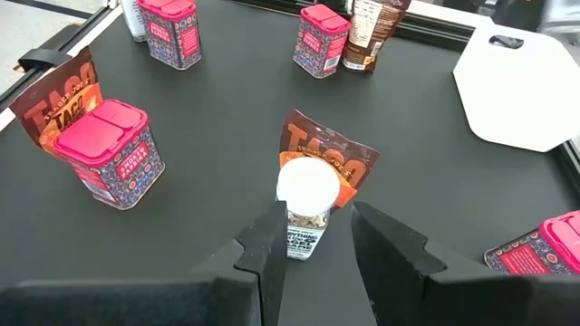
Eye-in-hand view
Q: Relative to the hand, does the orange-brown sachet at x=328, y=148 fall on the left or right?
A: Right
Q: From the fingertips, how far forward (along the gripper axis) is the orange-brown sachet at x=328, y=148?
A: 4.8 in
